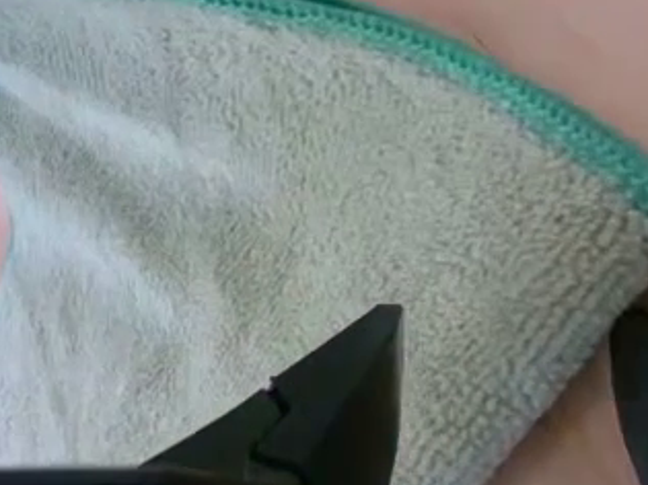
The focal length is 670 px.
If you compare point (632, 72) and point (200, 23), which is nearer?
point (632, 72)

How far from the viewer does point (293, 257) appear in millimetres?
161

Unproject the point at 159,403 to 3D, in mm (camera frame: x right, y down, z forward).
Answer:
(-43, 43, 192)

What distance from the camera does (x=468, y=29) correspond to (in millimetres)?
141

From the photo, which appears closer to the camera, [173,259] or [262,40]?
[262,40]

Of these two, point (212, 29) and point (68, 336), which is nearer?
point (212, 29)

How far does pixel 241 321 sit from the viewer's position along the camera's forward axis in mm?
171

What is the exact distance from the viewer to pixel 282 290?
0.162 meters

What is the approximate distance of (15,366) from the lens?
25.7 cm

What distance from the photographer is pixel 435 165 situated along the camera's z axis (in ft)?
0.440

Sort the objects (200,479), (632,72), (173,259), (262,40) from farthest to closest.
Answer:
(173,259) → (262,40) → (632,72) → (200,479)

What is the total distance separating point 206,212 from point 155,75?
3.9 cm

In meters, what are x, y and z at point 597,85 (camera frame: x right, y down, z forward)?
(0.051, -0.030, 0.117)

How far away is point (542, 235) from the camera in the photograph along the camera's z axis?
0.114 meters

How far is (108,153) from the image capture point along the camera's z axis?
21.5cm

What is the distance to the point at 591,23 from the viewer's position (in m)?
0.120

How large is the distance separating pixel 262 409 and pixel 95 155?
166mm

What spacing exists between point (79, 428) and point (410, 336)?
131 mm

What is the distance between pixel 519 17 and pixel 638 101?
3.4 centimetres

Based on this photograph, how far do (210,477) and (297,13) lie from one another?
0.417 ft

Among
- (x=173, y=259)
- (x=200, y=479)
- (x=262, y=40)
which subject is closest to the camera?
(x=200, y=479)

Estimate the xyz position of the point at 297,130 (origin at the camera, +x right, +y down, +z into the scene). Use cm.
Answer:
(-0.6, -2.7, 16.1)

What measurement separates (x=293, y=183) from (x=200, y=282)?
1.62 inches
